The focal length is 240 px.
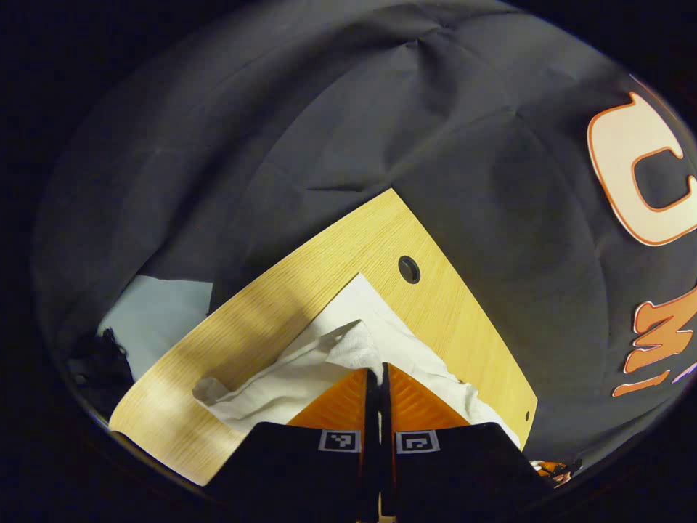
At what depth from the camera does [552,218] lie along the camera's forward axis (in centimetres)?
28.6

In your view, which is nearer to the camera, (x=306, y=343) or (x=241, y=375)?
(x=241, y=375)

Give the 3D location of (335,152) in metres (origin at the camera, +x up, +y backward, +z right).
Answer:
(0.203, -0.343, -0.027)

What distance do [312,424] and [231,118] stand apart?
1.332 feet

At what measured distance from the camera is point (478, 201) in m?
0.37

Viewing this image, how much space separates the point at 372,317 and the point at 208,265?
0.61 meters

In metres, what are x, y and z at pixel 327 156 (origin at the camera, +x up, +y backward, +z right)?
(0.196, -0.349, -0.039)

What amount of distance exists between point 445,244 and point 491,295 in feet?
0.61

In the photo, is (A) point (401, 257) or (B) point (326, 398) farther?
(A) point (401, 257)

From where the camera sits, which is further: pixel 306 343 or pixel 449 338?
pixel 449 338

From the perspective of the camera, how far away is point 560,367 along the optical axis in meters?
0.39

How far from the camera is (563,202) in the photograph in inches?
10.08

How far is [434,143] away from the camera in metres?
0.32

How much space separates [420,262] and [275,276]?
284 mm

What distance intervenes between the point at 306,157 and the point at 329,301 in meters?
0.27

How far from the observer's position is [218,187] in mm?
406

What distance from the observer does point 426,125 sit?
293mm

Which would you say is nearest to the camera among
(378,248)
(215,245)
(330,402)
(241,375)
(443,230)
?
(330,402)

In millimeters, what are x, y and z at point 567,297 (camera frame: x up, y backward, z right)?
(-85, -322, 458)

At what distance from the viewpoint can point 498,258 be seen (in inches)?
16.11

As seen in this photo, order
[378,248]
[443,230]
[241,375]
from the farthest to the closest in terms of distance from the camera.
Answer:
1. [443,230]
2. [378,248]
3. [241,375]

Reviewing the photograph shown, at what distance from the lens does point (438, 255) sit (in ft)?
1.58

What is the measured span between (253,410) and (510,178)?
1.593 ft
